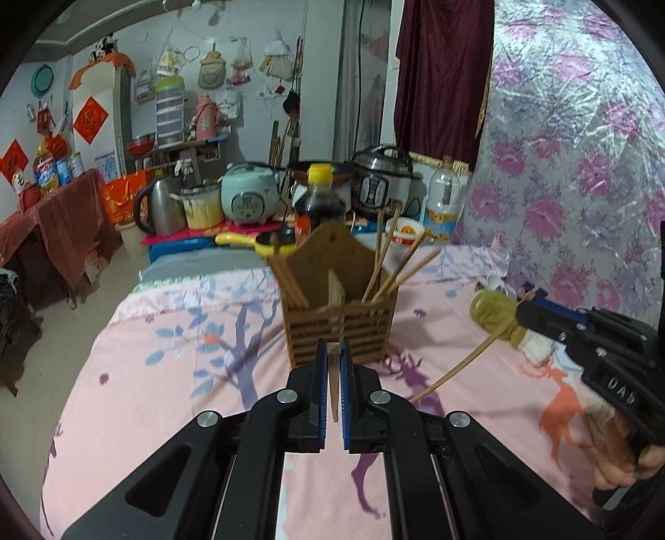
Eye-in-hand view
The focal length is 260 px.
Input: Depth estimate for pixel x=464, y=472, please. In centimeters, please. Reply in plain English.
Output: From where the picture was taken, pixel x=464, y=472 is about 4.7 centimetres away.
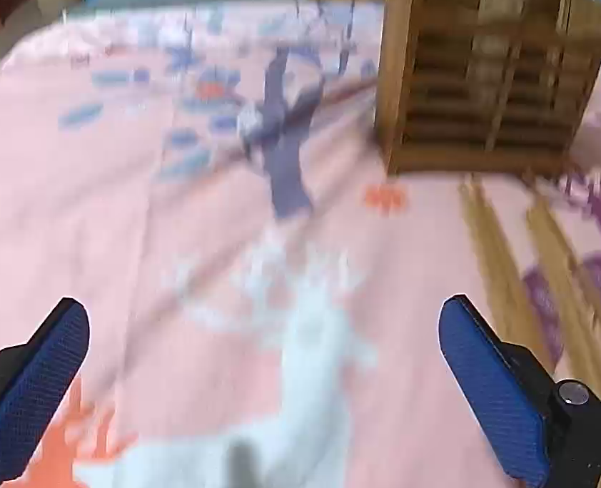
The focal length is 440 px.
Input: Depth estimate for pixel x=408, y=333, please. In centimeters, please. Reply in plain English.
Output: From where the picture was taken, pixel x=408, y=333 is about 20.4 centimetres away.
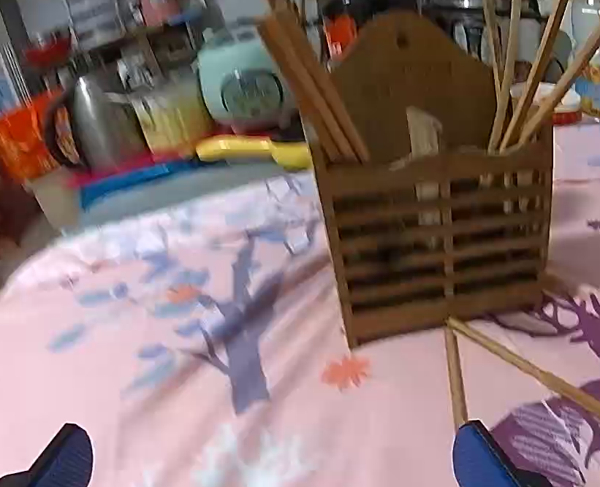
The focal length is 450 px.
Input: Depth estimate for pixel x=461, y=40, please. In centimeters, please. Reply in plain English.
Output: From where the picture was taken, pixel x=461, y=40 is about 79.3 centimetres away.
